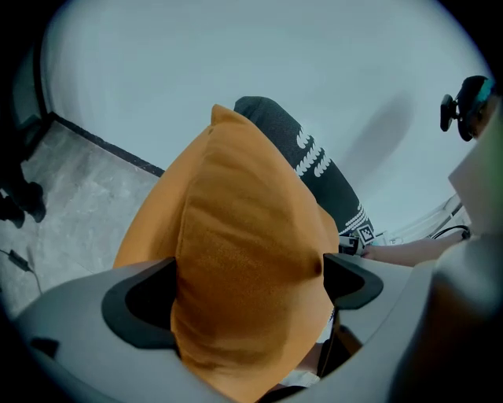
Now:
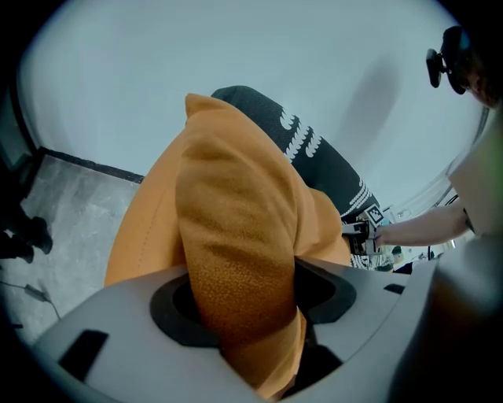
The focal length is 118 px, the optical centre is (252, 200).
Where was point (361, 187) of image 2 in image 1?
[358, 211]
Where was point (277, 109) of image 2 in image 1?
[296, 127]
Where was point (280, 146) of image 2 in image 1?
[291, 162]
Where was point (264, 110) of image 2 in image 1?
[283, 126]
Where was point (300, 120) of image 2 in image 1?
[314, 141]
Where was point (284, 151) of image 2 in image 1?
[294, 167]
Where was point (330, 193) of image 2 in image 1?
[331, 212]
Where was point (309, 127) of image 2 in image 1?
[321, 149]
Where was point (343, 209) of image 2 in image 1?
[340, 228]
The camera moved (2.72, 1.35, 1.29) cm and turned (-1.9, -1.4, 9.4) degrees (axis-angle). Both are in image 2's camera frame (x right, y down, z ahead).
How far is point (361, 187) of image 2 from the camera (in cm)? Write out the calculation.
In image 1: (358, 211)
Lens distortion: too large to triangulate
Depth ≈ 56.0 cm
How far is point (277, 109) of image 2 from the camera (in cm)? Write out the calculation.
In image 1: (296, 127)
Lens distortion: too large to triangulate
Depth ≈ 28.7 cm
